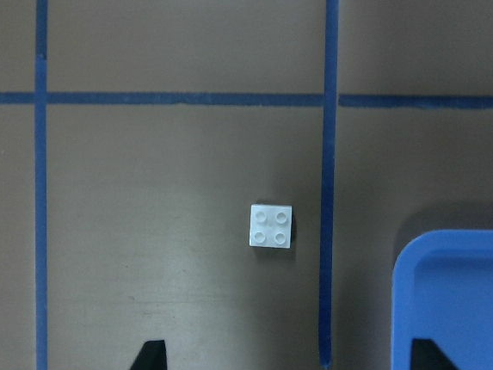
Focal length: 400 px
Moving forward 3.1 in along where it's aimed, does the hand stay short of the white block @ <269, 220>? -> yep
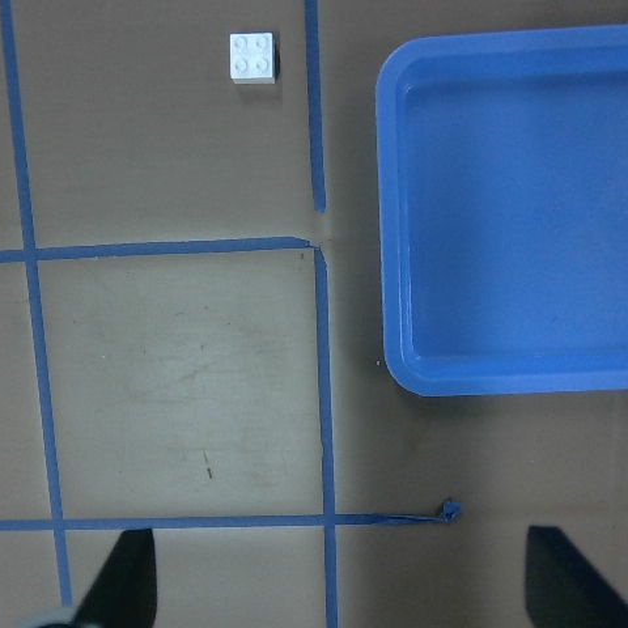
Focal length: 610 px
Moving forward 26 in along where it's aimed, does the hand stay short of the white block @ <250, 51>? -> nope
